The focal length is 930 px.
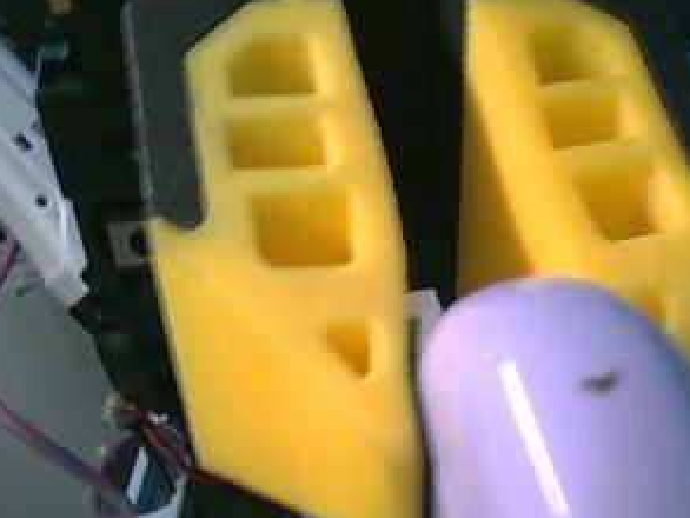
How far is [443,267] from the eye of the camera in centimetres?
16.0

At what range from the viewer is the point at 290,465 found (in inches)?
3.59

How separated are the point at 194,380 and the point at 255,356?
0.01 metres

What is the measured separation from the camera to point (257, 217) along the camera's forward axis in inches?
3.80

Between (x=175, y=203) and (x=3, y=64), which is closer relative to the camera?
(x=175, y=203)

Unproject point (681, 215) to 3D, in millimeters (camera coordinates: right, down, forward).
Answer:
(38, -5, 102)

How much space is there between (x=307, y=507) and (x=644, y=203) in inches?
2.07

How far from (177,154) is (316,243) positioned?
0.02 metres

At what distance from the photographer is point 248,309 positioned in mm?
88

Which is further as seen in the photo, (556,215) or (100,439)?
(100,439)

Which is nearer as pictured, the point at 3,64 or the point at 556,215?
the point at 556,215

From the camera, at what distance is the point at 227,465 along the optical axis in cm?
9.9

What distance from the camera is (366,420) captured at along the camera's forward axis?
8.3 cm

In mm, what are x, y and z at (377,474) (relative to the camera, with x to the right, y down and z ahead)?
(3, 20, 83)

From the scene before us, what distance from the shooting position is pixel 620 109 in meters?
0.11

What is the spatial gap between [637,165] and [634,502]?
0.06 metres

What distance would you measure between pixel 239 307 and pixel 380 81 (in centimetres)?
6.8

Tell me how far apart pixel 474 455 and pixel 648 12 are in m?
0.08

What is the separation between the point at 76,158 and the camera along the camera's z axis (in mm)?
147

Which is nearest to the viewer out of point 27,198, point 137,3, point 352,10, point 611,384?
point 611,384

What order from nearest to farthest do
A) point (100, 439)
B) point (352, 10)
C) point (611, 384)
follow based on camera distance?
point (611, 384), point (352, 10), point (100, 439)

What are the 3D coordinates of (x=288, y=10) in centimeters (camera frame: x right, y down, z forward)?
(-0.7, -3.0, 11.6)

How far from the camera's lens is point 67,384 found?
2.212ft
